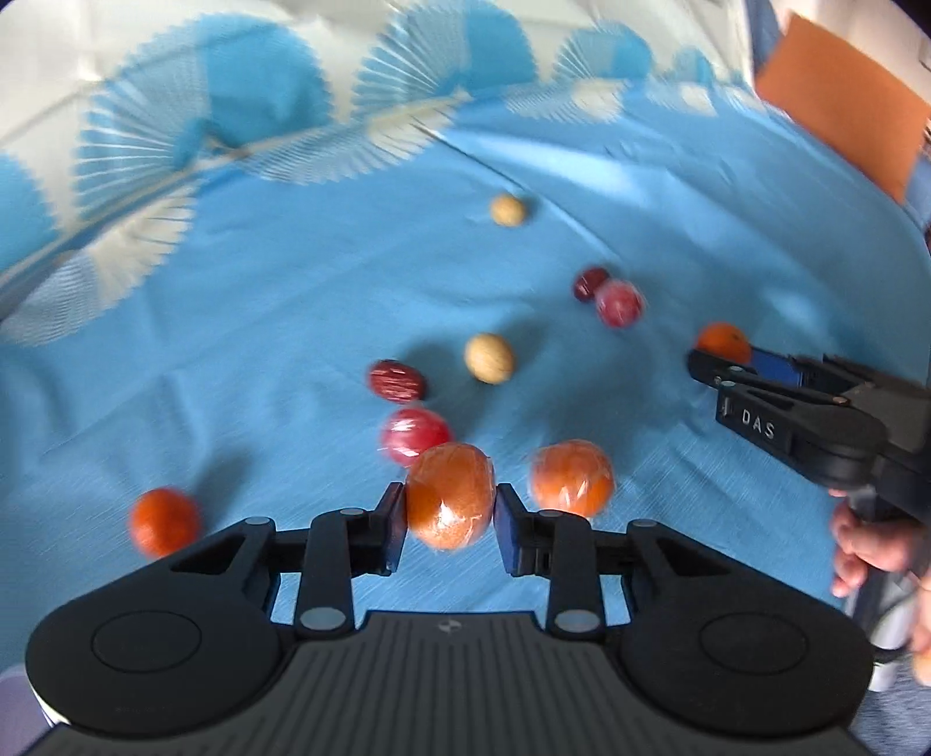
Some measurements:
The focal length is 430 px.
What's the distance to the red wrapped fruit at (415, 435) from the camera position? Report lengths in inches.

7.9 in

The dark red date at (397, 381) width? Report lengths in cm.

2.1 cm

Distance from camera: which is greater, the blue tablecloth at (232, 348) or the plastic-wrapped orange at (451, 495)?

the blue tablecloth

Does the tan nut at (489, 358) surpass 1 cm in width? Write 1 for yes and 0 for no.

1

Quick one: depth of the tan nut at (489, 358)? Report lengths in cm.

23.0 cm

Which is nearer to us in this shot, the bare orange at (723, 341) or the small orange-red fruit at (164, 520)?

the small orange-red fruit

